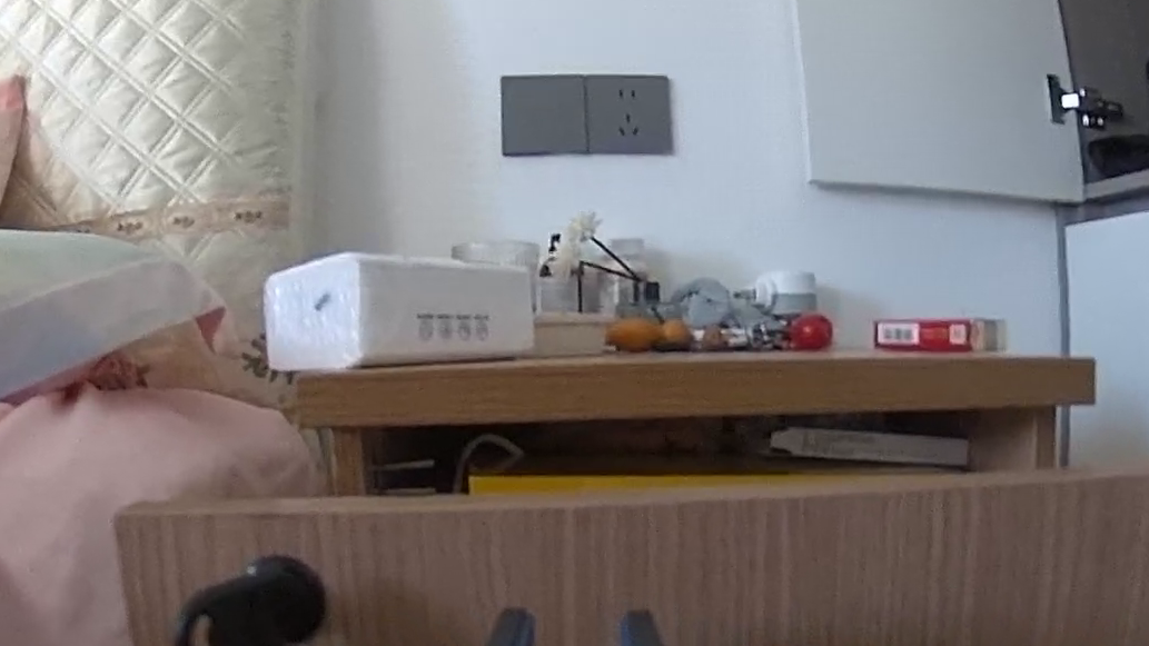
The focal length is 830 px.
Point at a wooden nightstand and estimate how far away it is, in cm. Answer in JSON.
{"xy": [565, 404], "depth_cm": 36.9}
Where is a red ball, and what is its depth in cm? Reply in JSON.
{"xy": [805, 328], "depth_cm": 61.5}
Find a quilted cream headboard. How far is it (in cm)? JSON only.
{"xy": [162, 52], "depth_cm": 63.5}
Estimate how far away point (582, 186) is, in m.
0.816
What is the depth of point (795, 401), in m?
0.371
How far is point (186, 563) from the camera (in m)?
0.195
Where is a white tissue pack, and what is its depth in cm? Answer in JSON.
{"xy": [348, 308], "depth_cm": 40.3}
